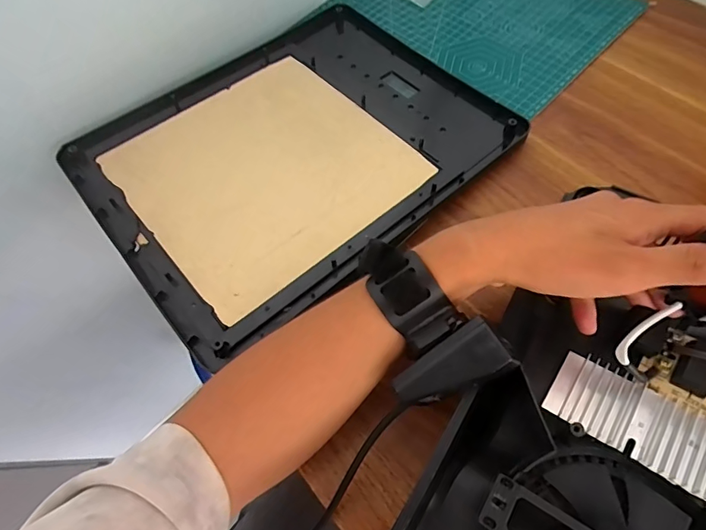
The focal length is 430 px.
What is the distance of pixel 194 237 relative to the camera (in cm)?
36.5

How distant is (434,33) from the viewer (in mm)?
489

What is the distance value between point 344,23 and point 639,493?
0.521 metres

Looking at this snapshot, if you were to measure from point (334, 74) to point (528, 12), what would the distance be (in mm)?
233

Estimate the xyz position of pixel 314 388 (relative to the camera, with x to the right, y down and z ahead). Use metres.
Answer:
(-0.023, 0.074, 0.259)

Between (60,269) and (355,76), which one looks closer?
(355,76)

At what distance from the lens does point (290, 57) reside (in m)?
0.473

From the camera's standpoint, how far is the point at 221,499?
9.94 inches

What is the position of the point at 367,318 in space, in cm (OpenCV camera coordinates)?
(0.9, 3.1, 25.4)

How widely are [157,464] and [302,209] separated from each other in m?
0.214

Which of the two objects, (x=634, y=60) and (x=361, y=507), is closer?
(x=361, y=507)

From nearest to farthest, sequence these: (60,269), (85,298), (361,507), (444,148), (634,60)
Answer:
(361,507), (444,148), (634,60), (60,269), (85,298)

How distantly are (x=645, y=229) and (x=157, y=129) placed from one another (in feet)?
1.405

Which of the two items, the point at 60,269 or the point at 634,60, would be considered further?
the point at 60,269

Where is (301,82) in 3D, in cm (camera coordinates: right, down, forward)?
(-5.3, -18.9, 45.2)

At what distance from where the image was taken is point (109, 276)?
77.7 centimetres

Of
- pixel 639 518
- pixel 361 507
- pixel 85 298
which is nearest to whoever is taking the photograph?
pixel 639 518

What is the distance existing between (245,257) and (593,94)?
1.213 feet

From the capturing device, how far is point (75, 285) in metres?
0.731

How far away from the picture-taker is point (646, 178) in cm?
37.0

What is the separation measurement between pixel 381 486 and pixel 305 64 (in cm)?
40.6

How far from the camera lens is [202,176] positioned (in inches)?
15.82

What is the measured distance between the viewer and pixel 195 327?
0.323 meters
